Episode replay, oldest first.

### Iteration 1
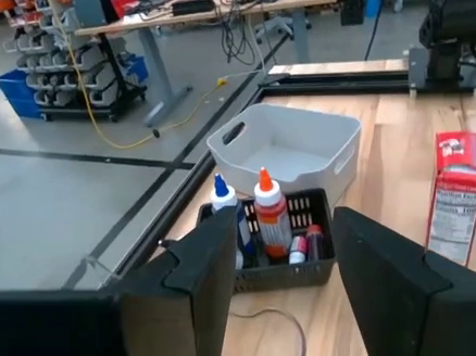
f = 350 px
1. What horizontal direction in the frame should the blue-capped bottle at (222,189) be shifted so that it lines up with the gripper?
right
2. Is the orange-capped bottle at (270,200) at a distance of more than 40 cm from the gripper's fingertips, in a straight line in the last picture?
no

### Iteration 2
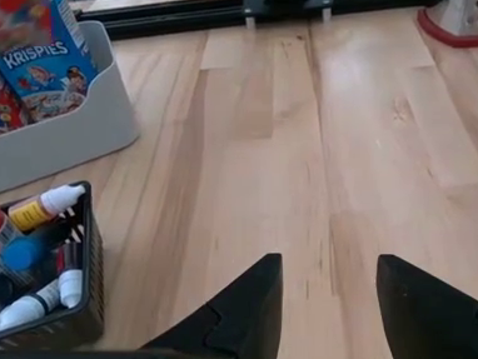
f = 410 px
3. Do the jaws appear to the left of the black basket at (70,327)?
no
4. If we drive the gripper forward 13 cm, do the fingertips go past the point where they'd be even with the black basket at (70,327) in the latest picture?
yes
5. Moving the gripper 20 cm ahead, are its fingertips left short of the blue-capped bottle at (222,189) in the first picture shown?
yes
